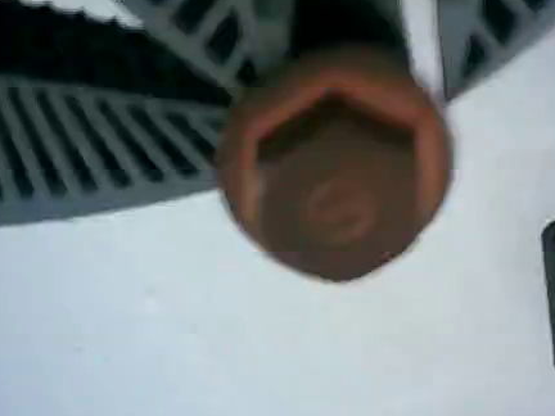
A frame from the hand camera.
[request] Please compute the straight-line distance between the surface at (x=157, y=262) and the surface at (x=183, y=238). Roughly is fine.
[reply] Approximately 0.02 meters
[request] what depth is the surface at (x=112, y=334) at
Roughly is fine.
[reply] Approximately 0.23 meters
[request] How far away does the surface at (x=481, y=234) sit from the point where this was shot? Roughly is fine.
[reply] Approximately 0.35 meters
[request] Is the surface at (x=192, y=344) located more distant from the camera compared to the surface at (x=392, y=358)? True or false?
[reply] False
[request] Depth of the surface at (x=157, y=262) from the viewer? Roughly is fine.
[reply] Approximately 0.25 meters
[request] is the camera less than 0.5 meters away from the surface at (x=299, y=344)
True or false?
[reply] True
